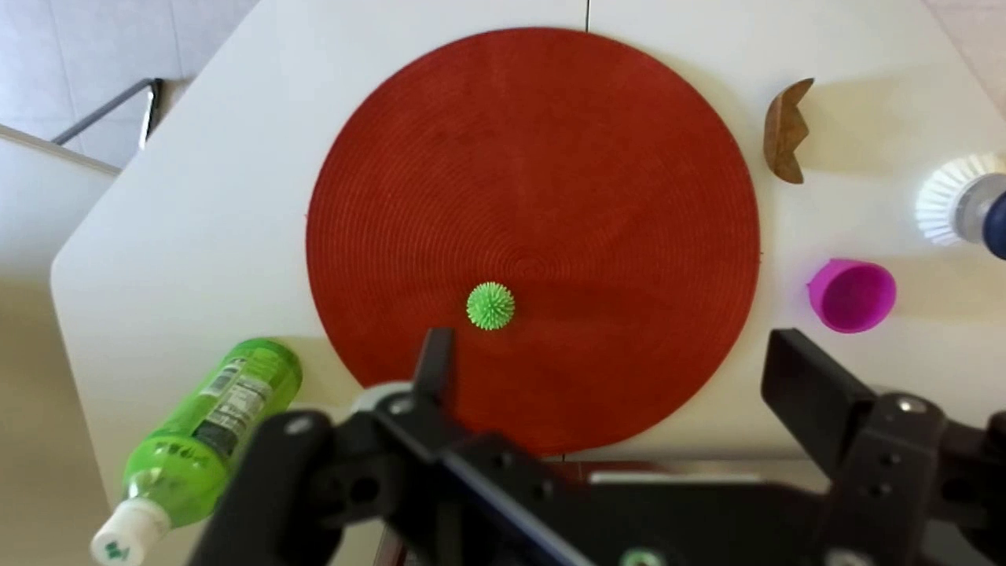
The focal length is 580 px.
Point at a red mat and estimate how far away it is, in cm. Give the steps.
Position in the image: (549, 156)
Opposite edges: (330, 149), (746, 315)
Apparent size = √((746 - 330)² + (315 - 149)²) = 448 px
Physical size ≈ 36.9 cm
Distance from the camera = focal length · physical size / apparent size = 580 · 36.9 / 448 = 47.8 cm
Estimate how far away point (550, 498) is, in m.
0.08
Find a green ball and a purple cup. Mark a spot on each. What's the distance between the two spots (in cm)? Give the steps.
Green ball: pixel (492, 305), depth ≈ 45.4 cm
Purple cup: pixel (853, 296), depth ≈ 46.5 cm
Difference in the image plane ≈ 29.0 cm
Depth difference = 46.5 - 45.4 = 1.1 cm
Total distance = √(difference in the image plane² + depth difference²) = √(29.0² + 1.1²) = 29.0 cm
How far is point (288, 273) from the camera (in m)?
0.49
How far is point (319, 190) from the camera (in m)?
0.47
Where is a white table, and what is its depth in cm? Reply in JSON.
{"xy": [180, 260], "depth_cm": 49.1}
